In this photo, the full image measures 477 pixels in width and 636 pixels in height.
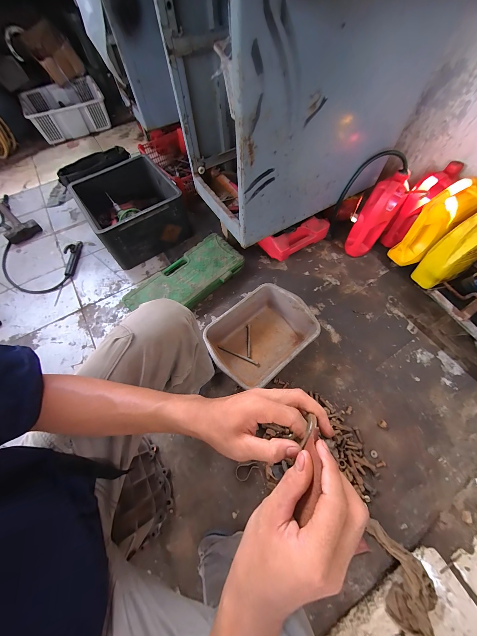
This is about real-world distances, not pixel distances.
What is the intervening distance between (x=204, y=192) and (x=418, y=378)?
1.02 m

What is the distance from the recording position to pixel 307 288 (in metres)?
0.94

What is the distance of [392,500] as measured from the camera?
61.2 cm

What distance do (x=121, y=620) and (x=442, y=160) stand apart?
1.41m

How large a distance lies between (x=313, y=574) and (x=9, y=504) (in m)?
0.28

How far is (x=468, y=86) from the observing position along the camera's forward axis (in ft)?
2.23

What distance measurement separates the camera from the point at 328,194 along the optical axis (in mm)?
838

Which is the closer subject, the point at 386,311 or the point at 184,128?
the point at 184,128

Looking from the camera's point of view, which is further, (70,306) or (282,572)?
(70,306)

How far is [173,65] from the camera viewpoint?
0.61 metres

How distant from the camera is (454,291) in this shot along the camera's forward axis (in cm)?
83.5

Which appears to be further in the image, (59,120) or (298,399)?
(59,120)

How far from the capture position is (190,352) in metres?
0.41

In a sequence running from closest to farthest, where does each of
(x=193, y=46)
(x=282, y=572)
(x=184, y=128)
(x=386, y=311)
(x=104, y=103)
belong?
(x=282, y=572) < (x=193, y=46) < (x=184, y=128) < (x=386, y=311) < (x=104, y=103)

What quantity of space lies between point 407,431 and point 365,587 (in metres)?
0.40

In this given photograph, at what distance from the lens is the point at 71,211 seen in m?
1.17

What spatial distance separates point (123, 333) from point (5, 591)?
26.1cm

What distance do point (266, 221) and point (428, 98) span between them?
717mm

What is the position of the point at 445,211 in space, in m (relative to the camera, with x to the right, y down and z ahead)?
(0.691, -0.356, 0.752)

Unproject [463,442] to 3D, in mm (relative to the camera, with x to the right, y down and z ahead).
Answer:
(661, 364, 659)

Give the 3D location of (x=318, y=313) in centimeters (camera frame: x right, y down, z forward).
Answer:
(31.8, -1.8, 89.2)

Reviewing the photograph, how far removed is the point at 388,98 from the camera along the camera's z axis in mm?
651

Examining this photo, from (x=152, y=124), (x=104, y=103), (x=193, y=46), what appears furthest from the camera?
(x=104, y=103)
